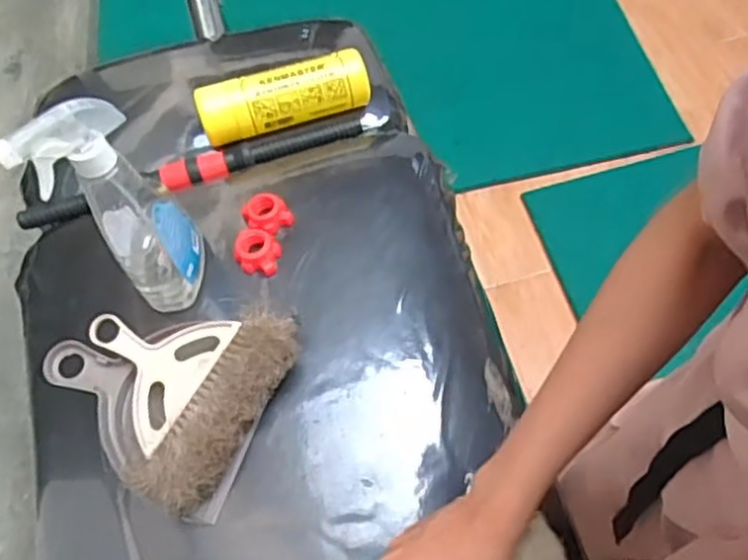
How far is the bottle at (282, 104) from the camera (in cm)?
81.9
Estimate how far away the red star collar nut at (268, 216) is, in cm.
71.5
